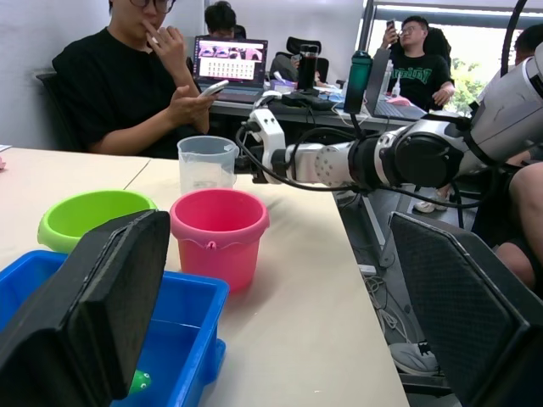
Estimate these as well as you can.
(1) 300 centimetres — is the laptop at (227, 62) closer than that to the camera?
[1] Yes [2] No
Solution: [1] Yes
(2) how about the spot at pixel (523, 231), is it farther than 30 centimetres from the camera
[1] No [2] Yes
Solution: [2] Yes
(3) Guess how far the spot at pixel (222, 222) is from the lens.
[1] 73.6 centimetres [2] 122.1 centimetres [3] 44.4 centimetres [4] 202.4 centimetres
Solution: [3] 44.4 centimetres
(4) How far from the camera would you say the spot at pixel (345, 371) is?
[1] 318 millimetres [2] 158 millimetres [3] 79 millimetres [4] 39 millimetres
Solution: [1] 318 millimetres
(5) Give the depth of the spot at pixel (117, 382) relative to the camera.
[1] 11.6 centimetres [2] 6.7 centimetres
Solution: [2] 6.7 centimetres
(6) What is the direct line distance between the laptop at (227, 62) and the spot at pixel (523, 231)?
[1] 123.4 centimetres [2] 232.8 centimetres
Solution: [1] 123.4 centimetres
